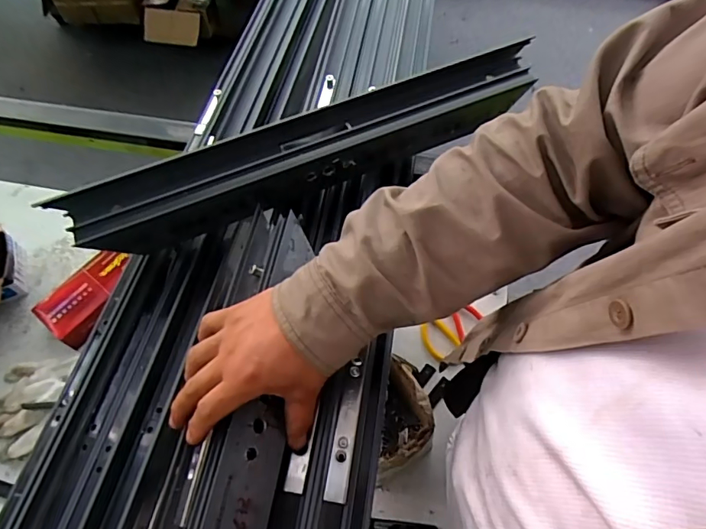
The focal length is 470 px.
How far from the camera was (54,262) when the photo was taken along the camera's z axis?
0.862 meters

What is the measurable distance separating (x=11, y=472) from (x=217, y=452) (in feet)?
1.708

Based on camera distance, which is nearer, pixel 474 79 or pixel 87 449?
pixel 87 449

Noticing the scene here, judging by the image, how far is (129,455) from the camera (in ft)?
1.431

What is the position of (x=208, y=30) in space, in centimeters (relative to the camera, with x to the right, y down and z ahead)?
(-55.4, -90.1, 180.9)

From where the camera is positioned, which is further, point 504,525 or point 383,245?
point 383,245

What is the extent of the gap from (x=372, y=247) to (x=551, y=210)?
12.3 centimetres

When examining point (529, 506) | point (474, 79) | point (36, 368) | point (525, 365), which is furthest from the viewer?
point (36, 368)

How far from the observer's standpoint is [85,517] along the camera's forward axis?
0.412 m

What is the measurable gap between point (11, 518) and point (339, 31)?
2.729 feet

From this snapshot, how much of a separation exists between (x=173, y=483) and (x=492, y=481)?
0.815 feet

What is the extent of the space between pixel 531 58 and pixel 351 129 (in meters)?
2.077

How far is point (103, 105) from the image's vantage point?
2.095 m

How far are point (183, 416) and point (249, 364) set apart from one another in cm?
8.1

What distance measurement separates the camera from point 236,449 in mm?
365

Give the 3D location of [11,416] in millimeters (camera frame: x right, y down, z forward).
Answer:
(-514, 228, 709)

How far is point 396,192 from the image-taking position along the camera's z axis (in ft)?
1.240

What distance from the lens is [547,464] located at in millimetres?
260

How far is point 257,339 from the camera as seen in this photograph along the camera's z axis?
35.7 centimetres

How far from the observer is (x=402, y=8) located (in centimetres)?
83.8

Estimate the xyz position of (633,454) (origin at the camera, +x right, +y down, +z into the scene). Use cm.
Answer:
(12.9, 8.7, 21.6)

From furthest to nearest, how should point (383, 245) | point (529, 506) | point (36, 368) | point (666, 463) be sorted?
point (36, 368)
point (383, 245)
point (529, 506)
point (666, 463)

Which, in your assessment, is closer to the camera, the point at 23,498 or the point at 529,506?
the point at 529,506
